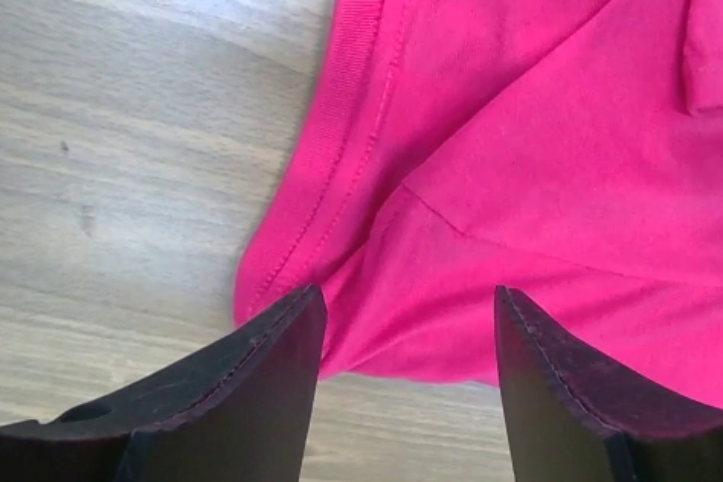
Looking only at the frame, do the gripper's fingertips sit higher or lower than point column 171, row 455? higher
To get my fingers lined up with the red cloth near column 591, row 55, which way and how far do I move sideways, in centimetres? 6.6 centimeters to the right
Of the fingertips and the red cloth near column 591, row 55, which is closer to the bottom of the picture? the fingertips
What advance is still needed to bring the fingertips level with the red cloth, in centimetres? 11.0 centimeters
